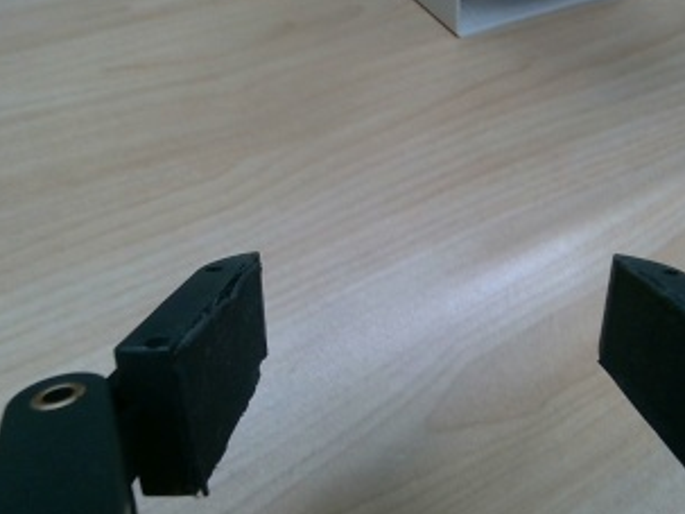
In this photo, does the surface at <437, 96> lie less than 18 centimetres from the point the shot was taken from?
No.
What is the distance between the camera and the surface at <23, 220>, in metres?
0.194 metres.
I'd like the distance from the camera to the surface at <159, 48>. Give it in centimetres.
26.2 centimetres.
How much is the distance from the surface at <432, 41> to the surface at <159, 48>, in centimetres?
14.3 centimetres.
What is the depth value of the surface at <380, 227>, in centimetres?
18.5 centimetres.
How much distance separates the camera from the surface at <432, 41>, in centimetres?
26.1 centimetres.
